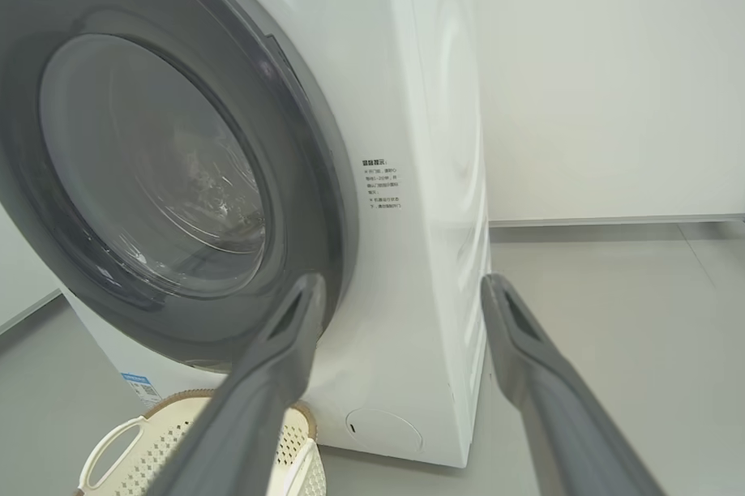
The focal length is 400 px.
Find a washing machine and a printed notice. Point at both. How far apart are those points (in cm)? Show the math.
Washing machine: at (220, 111), depth ≈ 34.2 cm
Printed notice: at (378, 172), depth ≈ 34.6 cm
Offset in the image plane ≈ 14.6 cm
Depth offset = 34.6 - 34.2 = 0.4 cm
Total distance = sqrt(offset in the image plane^2 + depth offset^2) = sqrt(14.6^2 + 0.4^2) = 14.6 cm
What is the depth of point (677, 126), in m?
0.792
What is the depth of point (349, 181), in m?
0.351
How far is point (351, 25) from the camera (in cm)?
28.9
